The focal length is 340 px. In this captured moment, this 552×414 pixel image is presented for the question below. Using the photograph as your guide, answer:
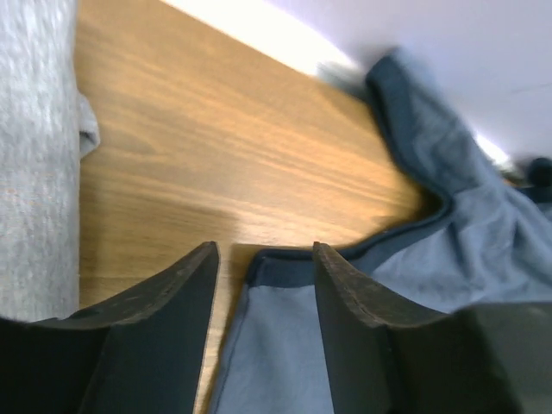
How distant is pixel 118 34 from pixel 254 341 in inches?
6.91

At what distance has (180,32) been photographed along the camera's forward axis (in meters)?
0.167

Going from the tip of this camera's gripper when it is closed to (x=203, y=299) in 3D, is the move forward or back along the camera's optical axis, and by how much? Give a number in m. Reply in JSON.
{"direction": "back", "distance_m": 0.031}

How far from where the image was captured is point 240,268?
0.629 feet

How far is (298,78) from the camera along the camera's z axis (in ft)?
0.654

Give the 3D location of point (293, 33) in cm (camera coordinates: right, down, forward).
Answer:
(0.9, -10.3, 19.4)

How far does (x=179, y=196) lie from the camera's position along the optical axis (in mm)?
173

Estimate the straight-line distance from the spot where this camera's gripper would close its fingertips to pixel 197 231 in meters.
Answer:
0.047

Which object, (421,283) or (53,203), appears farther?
(421,283)

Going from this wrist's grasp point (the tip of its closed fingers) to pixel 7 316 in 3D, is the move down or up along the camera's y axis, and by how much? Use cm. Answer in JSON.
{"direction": "down", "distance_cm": 1.9}

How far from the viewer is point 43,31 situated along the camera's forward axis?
10.7cm

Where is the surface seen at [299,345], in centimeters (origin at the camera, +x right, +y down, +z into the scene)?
(1.4, 8.5, 21.3)

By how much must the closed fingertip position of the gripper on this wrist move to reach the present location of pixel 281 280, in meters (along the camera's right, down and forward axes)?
(0.008, 0.025, 0.052)

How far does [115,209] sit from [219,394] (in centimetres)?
11.8

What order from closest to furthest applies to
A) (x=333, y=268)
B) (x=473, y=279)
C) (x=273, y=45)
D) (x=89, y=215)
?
(x=333, y=268) < (x=89, y=215) < (x=273, y=45) < (x=473, y=279)

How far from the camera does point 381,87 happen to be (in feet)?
0.670

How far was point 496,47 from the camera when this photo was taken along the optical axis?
17.1cm

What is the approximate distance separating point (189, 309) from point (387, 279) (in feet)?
0.583

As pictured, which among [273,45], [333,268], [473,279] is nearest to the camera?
[333,268]

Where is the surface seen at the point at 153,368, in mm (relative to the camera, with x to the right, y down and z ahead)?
(-27, 34, 73)

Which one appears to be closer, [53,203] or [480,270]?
[53,203]

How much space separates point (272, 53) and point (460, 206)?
0.170 meters

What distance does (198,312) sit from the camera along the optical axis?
0.369 feet

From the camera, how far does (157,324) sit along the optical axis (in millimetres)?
75

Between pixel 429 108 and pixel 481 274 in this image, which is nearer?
pixel 429 108

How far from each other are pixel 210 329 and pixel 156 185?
8.4 centimetres

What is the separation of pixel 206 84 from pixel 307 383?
0.630 feet
